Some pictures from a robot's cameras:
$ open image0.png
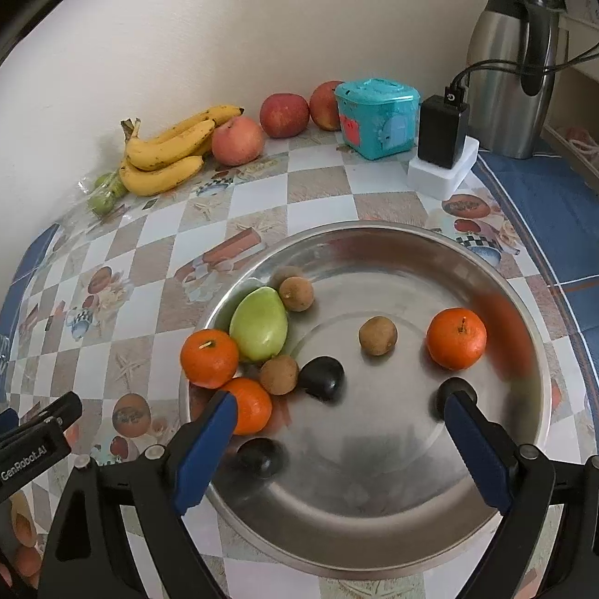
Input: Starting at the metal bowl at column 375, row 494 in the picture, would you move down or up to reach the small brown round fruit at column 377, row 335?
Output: up
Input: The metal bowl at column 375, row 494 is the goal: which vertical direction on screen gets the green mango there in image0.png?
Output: down
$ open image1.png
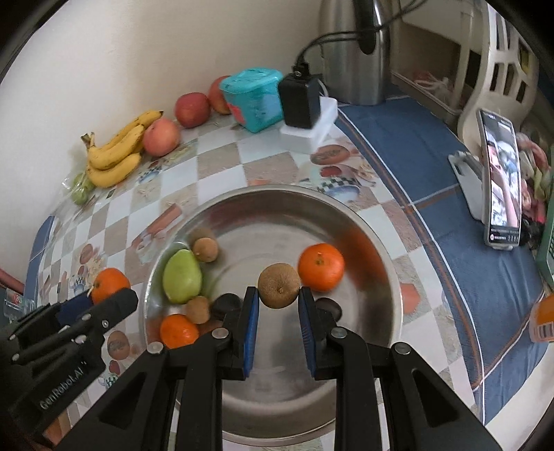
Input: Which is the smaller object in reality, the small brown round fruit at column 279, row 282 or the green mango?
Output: the small brown round fruit
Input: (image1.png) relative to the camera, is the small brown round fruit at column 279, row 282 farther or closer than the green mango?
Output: closer
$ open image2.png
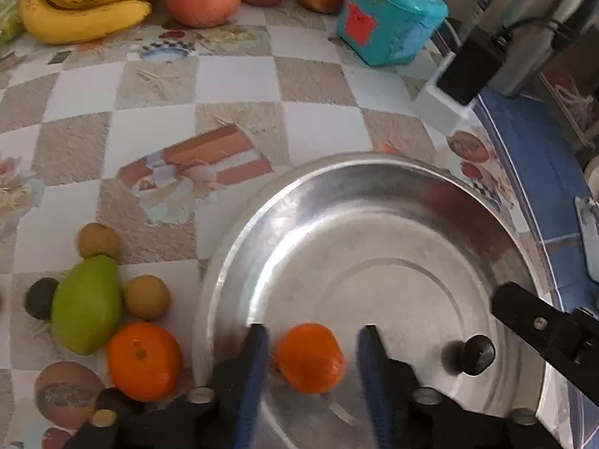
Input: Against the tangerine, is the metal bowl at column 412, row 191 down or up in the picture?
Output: up
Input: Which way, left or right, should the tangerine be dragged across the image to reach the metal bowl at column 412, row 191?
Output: right
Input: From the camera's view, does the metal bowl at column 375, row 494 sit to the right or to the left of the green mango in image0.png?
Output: right
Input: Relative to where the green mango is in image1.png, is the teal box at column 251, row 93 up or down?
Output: up
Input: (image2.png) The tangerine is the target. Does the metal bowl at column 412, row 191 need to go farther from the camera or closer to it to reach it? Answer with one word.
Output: closer
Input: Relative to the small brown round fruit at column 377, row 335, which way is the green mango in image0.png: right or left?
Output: left
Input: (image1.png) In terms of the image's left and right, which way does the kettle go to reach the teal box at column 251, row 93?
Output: left
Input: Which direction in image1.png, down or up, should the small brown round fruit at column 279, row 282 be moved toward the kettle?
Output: up
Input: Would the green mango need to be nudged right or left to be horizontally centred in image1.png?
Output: right
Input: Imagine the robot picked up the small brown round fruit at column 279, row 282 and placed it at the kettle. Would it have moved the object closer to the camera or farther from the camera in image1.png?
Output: farther
